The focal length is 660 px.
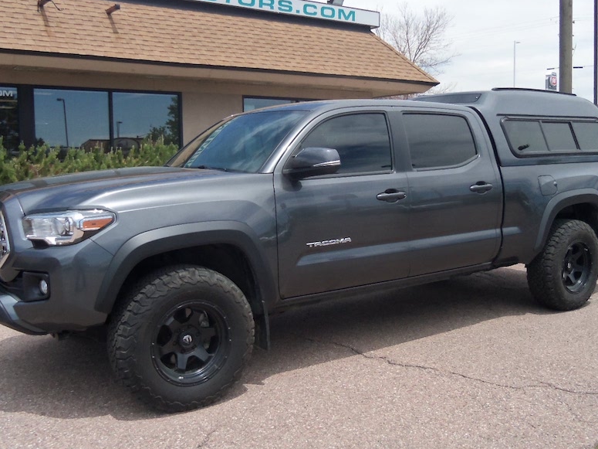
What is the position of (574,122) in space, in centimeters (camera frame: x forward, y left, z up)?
(641, -272, 101)

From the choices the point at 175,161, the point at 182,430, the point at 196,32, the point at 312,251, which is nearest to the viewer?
the point at 182,430

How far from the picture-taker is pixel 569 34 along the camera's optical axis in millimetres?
13015

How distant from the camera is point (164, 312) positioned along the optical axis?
3813 mm

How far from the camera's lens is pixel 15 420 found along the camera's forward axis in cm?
383

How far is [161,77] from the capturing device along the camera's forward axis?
48.1ft

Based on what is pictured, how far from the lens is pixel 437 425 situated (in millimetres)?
3678

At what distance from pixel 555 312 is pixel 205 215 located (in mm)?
3687

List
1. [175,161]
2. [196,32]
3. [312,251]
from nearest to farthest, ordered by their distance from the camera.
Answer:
[312,251] → [175,161] → [196,32]

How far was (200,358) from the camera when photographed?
13.2 ft

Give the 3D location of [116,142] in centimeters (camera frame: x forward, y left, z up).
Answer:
(1435, 398, 179)

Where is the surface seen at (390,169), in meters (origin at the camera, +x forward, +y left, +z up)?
(4.86, -0.68, 0.41)

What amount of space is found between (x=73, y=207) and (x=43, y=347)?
1927 mm

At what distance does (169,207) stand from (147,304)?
57 cm

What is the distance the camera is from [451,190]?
5103mm

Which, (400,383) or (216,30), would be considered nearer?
(400,383)

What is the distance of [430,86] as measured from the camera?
1655 centimetres

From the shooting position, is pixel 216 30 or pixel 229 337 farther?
pixel 216 30

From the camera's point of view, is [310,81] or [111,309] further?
[310,81]

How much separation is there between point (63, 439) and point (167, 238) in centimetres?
121

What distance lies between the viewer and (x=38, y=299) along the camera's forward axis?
12.0 feet

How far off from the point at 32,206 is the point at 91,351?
1.61 meters

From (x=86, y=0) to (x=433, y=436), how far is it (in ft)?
42.0
